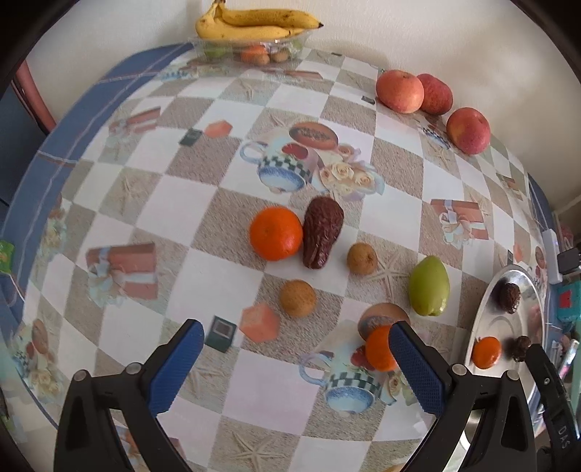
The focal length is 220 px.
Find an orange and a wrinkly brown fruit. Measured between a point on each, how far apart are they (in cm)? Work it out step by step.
Orange: pixel (275, 230), depth ≈ 15.1 cm
Wrinkly brown fruit: pixel (323, 217), depth ≈ 15.8 cm
Difference across the image ≈ 3.6 cm
Depth difference = 15.8 - 15.1 = 0.7 cm
Distance = √(difference across the image² + depth difference²) = √(3.6² + 0.7²) = 3.7 cm
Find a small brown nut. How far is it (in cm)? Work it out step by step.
Location: (297, 297)
Opposite edges: (297, 279), (297, 317)
Span in pixels = 317 - 279 = 38 px
Physical span ≈ 2.7 cm
Distance = focal length × physical span / span in pixels = 220 × 2.7 / 38 = 15.6 cm
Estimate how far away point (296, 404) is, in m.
0.15
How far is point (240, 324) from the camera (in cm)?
16.1
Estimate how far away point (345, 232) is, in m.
0.19
